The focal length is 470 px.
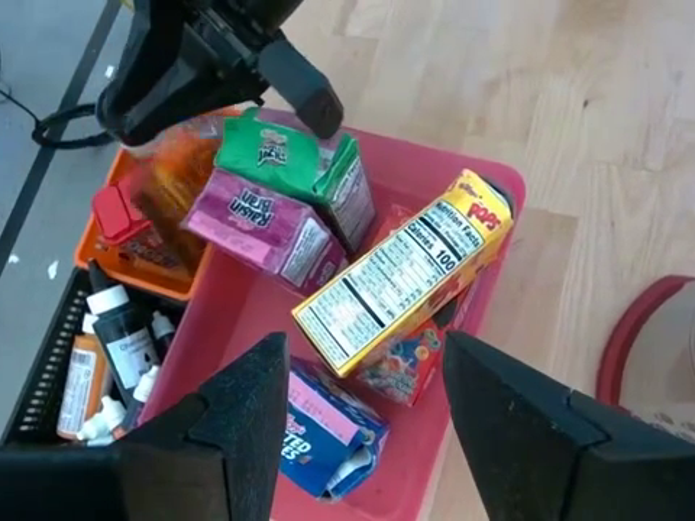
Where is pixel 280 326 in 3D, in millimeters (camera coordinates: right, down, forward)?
(-54, 52, 369)

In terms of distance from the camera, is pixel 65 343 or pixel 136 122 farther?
pixel 65 343

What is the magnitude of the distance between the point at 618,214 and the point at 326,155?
0.223m

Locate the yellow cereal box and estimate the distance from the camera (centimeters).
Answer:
(410, 282), 23.6 centimeters

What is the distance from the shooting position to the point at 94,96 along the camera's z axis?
1.540 meters

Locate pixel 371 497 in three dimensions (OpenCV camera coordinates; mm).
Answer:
(16, 165, 324)

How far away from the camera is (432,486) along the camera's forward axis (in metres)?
0.323

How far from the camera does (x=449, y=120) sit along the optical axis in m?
0.388

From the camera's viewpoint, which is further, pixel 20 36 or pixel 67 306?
pixel 20 36

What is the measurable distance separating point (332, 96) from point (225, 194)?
87 mm

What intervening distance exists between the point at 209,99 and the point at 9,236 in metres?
1.579

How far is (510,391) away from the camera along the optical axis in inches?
2.99

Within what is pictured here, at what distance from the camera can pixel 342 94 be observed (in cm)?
41.3

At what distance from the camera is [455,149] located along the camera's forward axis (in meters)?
0.380

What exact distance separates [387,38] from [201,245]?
0.801 ft

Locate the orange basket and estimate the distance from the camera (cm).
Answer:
(135, 275), 35.6 cm

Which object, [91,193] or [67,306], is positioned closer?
[67,306]

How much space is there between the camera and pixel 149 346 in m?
0.345

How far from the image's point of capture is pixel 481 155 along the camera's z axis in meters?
0.375
